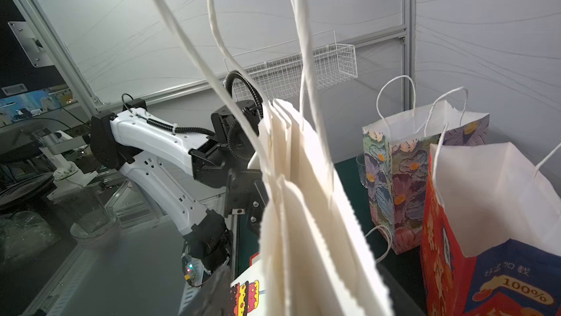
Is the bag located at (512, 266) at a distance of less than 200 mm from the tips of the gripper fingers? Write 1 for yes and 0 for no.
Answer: 0
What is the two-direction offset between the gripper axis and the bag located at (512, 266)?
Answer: 221 mm right, 118 mm down
